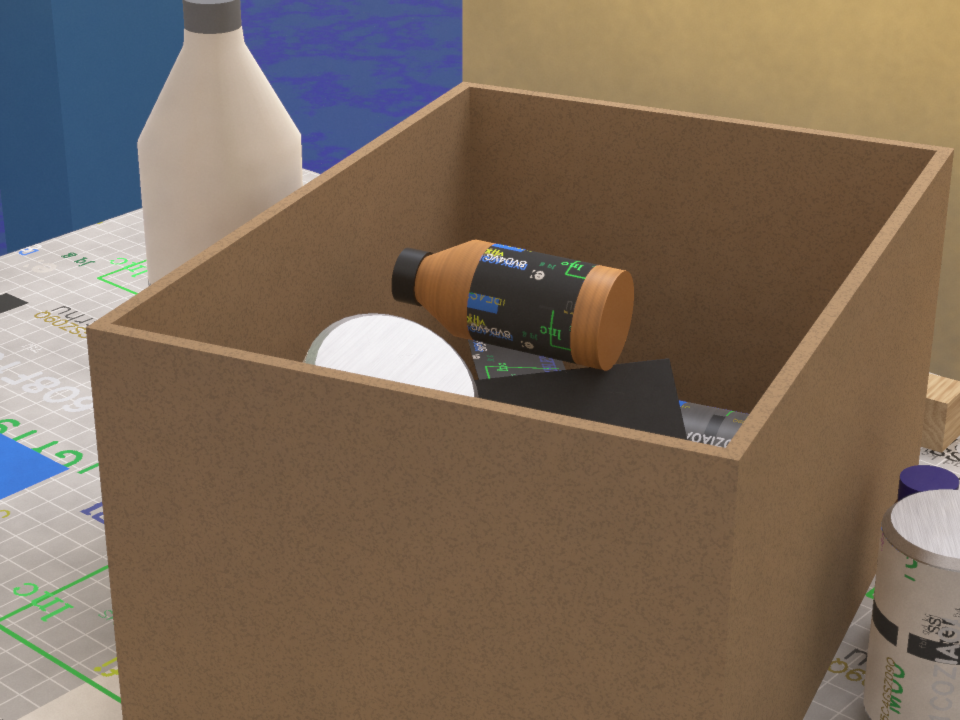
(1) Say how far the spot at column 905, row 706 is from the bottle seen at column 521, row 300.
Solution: approx. 27.7 cm
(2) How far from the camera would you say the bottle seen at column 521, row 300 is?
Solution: approx. 99.5 cm
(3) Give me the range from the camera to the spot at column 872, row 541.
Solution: approx. 105.4 cm
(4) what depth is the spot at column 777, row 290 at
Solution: approx. 114.1 cm
